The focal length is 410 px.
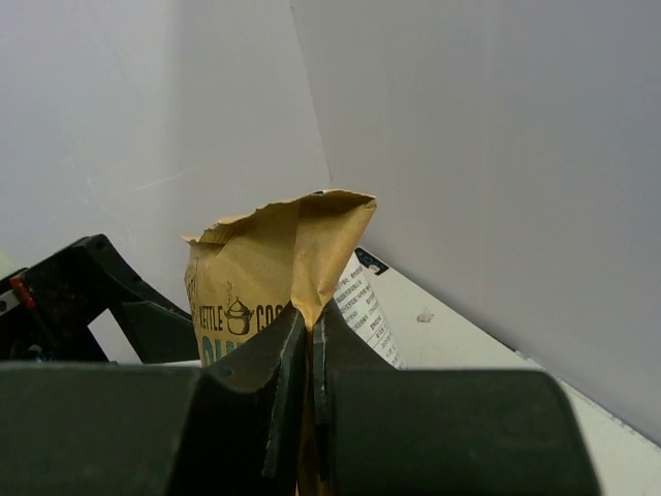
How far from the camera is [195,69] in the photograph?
642mm

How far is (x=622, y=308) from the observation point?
1.534 ft

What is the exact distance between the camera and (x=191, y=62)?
2.082 feet

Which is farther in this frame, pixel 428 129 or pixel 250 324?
pixel 428 129

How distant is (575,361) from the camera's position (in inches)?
22.65

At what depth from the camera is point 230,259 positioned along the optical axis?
0.182 meters

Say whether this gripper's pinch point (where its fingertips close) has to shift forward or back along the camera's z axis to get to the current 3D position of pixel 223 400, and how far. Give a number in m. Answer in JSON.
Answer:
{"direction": "back", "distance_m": 0.110}

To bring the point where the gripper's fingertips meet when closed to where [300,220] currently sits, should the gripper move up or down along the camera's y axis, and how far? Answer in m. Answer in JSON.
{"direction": "up", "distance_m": 0.029}

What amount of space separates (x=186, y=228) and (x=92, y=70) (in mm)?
288

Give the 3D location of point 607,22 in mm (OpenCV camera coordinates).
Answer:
(239, -200, 346)

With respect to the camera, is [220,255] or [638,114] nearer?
[220,255]

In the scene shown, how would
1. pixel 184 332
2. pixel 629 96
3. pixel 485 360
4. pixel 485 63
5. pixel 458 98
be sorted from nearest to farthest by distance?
pixel 184 332 → pixel 629 96 → pixel 485 63 → pixel 458 98 → pixel 485 360

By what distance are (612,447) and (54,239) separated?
86.0 cm

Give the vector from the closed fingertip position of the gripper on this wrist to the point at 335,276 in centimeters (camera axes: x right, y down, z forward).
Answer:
(0.8, -0.9, -1.7)

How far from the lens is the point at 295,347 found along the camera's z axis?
0.301 feet

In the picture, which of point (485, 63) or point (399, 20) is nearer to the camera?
point (485, 63)

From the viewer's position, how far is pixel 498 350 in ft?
2.203

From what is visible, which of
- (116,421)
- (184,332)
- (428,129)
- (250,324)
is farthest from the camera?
(428,129)

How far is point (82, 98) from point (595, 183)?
0.672 metres

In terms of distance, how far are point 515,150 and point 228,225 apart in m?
0.417

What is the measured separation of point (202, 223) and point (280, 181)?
17.4cm

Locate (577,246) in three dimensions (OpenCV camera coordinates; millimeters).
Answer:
(293, -9, 476)

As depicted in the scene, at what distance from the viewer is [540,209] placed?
0.495 m

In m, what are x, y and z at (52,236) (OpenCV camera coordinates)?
(-0.439, -0.028, 0.630)

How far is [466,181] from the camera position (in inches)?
22.62

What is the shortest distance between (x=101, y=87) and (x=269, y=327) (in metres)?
0.630

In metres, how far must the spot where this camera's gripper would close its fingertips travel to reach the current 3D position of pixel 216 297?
0.061
